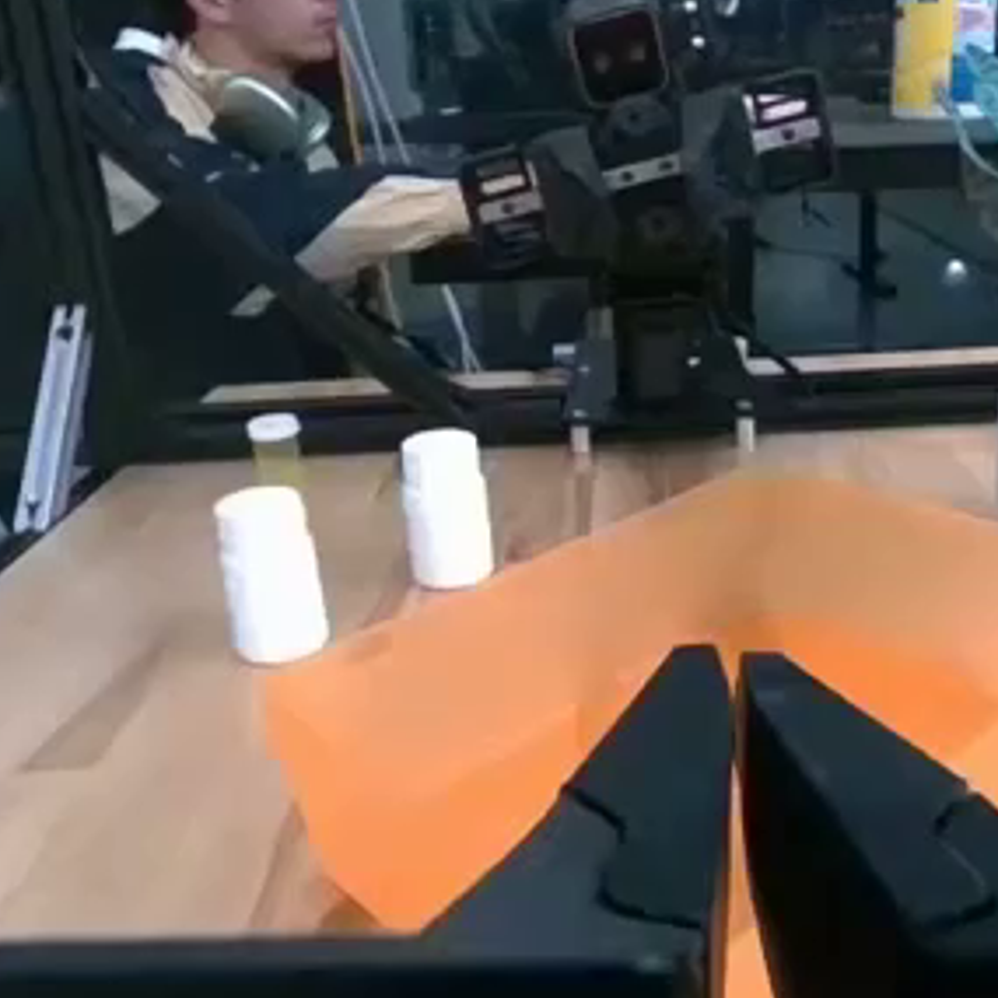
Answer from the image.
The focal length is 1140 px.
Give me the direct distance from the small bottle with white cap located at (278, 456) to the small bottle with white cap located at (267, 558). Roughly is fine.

roughly 6 inches

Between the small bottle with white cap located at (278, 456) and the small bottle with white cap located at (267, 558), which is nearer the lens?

the small bottle with white cap located at (267, 558)

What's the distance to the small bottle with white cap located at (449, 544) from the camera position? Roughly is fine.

Depth: 21 inches.

